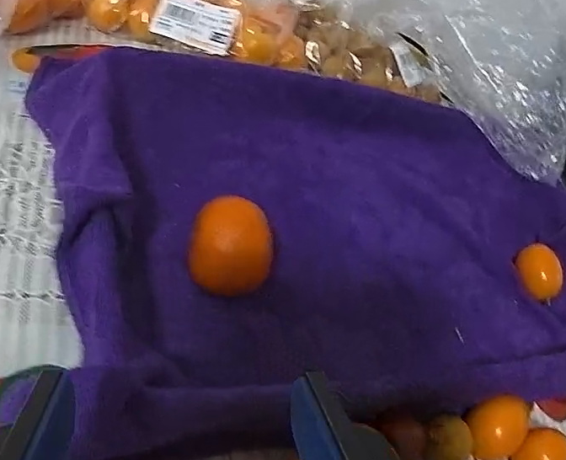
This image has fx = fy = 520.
[request] How much further away from here is point 331,71 than point 146,410?
[reply] 247mm
[request] What's the range from the camera to point 315,181?
[reply] 304mm
[request] What's the camera's distance to point 170,368?
[reply] 181mm
